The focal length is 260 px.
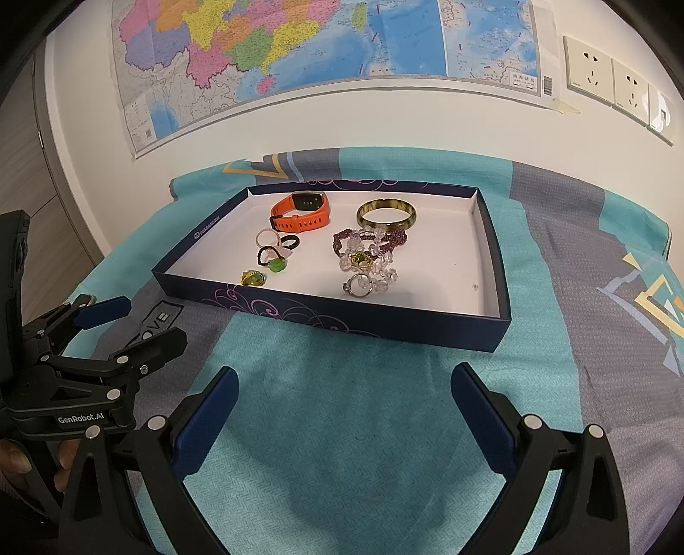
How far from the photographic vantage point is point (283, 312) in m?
0.174

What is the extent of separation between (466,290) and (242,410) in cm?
17.4

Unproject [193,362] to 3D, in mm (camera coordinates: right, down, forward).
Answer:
(-110, 50, 166)

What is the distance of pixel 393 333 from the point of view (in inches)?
6.09

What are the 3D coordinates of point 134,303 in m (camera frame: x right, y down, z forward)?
(-0.237, 0.009, 0.228)

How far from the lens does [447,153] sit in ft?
1.001

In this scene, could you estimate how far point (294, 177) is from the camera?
40.3cm

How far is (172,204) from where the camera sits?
0.466 meters

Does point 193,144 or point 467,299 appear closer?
point 467,299

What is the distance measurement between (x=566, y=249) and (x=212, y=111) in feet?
1.937

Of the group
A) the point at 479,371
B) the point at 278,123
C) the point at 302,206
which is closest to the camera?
the point at 479,371

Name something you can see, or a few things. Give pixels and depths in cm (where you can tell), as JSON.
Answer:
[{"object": "tray", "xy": [342, 316], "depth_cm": 15.7}, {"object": "silver ring", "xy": [358, 284]}]

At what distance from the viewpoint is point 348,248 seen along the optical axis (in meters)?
0.224

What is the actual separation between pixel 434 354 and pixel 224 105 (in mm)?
512

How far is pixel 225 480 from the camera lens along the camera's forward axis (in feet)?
0.347

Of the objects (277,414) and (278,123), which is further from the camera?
(278,123)

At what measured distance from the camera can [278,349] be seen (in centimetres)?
16.8

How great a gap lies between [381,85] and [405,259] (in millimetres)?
267
